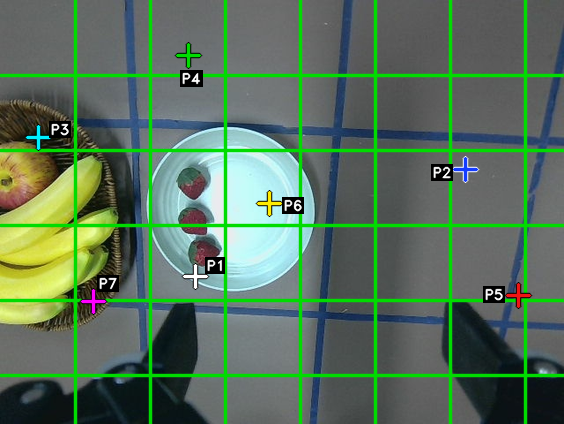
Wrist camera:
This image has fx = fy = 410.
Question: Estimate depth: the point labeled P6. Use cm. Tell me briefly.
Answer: Roughly 50 cm.

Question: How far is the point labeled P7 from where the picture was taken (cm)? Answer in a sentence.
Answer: The depth is 51 cm.

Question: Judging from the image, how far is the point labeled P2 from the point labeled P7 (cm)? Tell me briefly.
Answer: Straight line: 48 cm.

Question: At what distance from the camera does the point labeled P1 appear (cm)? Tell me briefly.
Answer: Somewhere near 51 cm.

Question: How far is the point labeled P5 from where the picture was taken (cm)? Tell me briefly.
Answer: Maybe 53 cm.

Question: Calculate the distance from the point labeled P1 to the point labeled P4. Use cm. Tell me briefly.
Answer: approx 26 cm

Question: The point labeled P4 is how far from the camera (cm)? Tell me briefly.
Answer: About 46 cm.

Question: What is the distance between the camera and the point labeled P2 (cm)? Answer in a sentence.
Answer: It's about 49 cm away.

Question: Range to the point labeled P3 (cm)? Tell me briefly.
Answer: Looks like 49 cm.

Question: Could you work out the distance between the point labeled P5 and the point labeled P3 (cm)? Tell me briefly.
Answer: Straight line: 62 cm.

